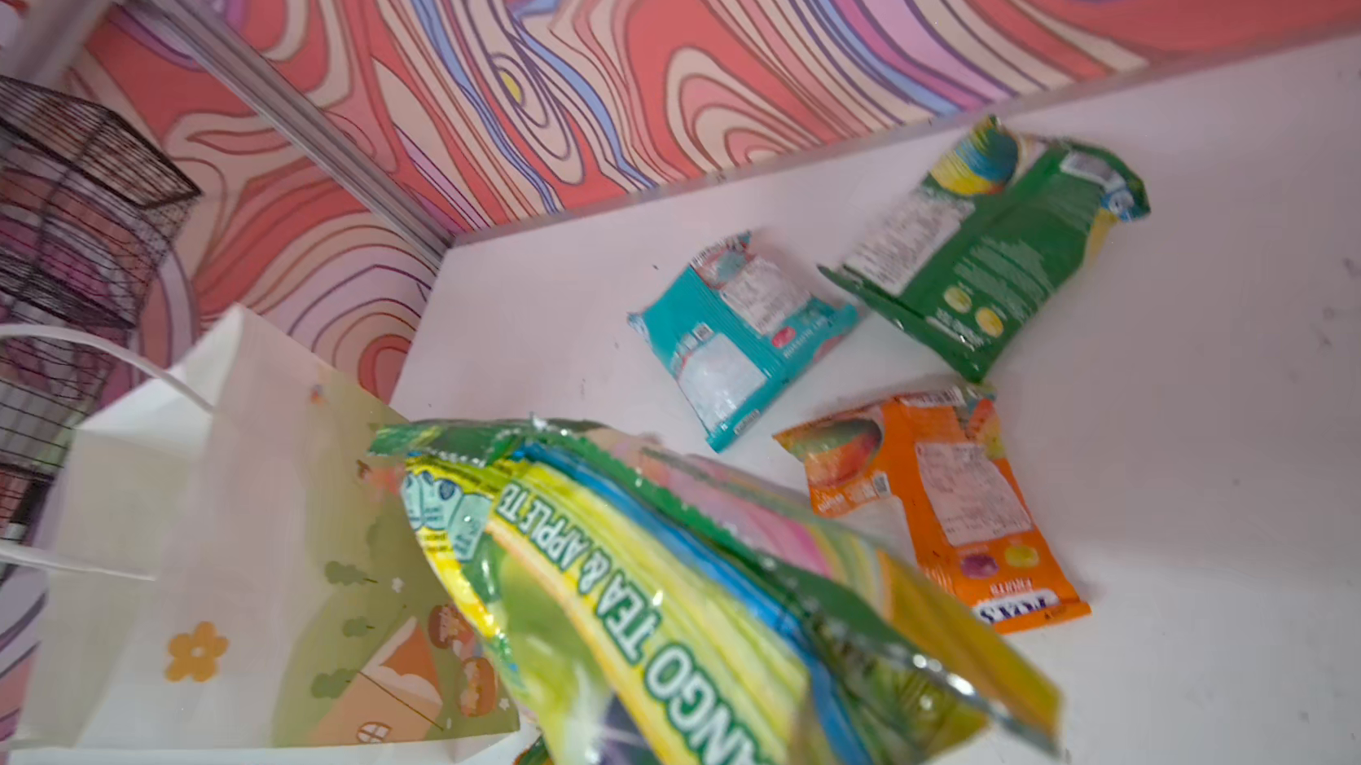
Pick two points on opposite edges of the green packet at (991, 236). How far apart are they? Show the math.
Real size: about 12.2 cm
Opposite edges: (928, 173), (1050, 295)
Apparent size = sqrt((1050 - 928)^2 + (295 - 173)^2) = 173 px
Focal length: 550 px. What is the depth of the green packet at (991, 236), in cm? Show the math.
Depth = focal length * real size / apparent size = 550 * 12.2 / 173 = 38.8 cm
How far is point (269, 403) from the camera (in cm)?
30.1
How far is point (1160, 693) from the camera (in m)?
0.267
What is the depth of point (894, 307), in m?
0.375
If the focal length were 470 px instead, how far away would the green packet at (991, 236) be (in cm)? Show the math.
Depth = focal length * real size / apparent size = 470 * 12.2 / 173 = 33.1 cm
